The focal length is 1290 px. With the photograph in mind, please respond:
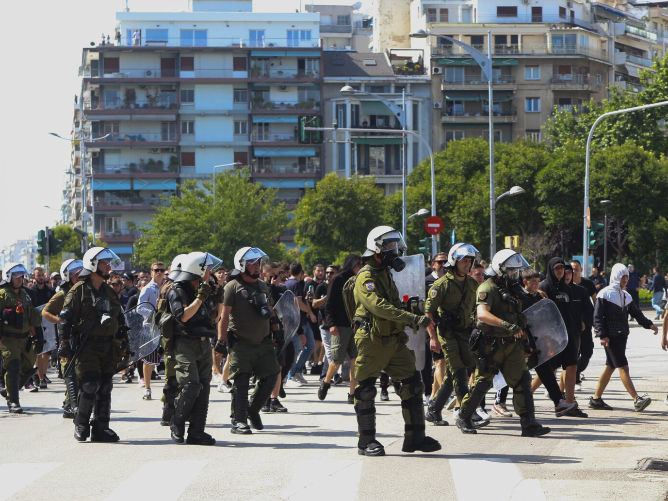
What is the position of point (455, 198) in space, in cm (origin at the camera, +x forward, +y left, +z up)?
(7056, -661, 284)

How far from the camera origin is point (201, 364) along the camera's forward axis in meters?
11.7

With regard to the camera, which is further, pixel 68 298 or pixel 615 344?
pixel 615 344

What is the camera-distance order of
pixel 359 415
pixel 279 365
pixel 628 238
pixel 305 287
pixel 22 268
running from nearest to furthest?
pixel 359 415
pixel 279 365
pixel 22 268
pixel 305 287
pixel 628 238

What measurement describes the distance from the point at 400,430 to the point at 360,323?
8.23ft

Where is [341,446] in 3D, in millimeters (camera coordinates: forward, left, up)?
(11486, -69, -1754)

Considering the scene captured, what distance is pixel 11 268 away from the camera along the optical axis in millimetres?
15498

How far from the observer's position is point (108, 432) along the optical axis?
12.0m

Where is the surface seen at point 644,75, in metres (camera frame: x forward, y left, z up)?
(78.84, -18.71, 10.54)

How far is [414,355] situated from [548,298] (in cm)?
395

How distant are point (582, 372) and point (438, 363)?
205 inches

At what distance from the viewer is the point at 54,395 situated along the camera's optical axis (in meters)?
17.9

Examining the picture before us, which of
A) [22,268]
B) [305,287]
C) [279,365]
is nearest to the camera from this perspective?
[279,365]

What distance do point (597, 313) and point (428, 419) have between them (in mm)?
2383

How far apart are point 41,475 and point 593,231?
33.4 metres

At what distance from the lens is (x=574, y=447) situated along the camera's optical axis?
11.5 m

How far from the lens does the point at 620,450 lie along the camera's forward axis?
443 inches

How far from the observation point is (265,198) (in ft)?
255

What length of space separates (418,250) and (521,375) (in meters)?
33.8

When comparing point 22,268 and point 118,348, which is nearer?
point 118,348

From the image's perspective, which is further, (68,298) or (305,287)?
(305,287)

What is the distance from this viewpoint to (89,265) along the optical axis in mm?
12121

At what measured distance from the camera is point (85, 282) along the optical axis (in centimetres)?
1215
